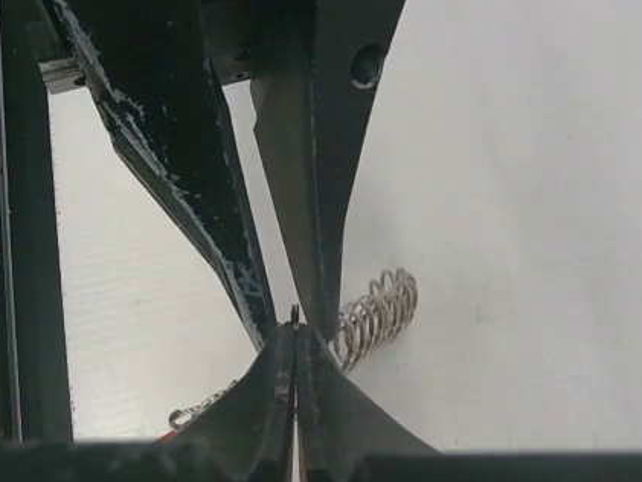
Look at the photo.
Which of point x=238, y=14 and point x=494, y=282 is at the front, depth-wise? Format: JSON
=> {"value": "point x=238, y=14"}
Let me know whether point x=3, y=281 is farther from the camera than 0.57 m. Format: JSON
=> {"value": false}
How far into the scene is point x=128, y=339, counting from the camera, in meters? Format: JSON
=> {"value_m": 0.322}
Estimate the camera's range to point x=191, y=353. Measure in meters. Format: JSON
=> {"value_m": 0.318}
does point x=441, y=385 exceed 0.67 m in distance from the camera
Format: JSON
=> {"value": false}
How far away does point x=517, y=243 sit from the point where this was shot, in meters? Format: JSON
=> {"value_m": 0.332}
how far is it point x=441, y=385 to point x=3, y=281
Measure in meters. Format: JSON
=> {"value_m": 0.254}
